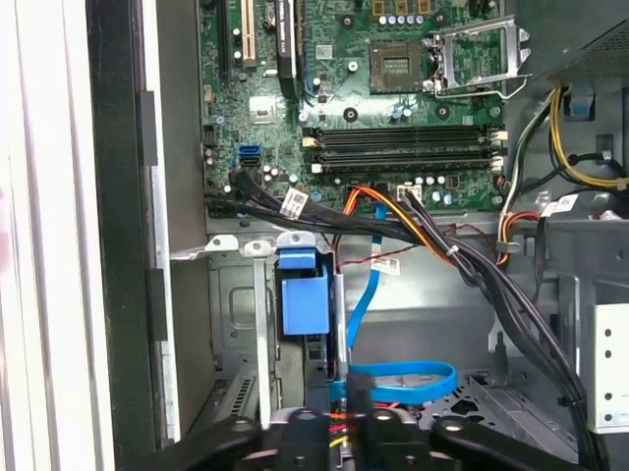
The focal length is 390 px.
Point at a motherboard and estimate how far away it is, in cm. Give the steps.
Position in the image: (321, 102)
Edges: (203, 105), (501, 105)
Apparent span = 501 - 203 = 298 px
Physical span ≈ 24.5 cm
Distance from the camera = focal length * physical span / apparent span = 390 * 24.5 / 298 = 32.1 cm
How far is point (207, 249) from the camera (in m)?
0.179
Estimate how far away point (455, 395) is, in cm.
31.8
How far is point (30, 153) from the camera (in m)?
0.336
